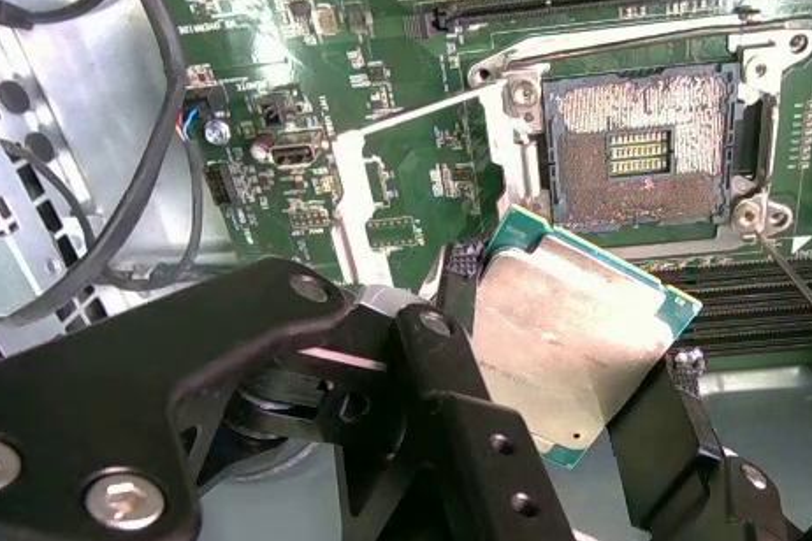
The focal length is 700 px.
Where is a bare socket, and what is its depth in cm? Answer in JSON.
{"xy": [640, 143], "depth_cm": 21.9}
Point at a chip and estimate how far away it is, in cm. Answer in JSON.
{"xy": [577, 345], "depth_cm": 14.7}
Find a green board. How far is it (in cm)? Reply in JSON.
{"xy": [375, 55], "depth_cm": 20.8}
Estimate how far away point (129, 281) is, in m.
0.27
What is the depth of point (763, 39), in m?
0.20
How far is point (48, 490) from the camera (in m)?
0.06
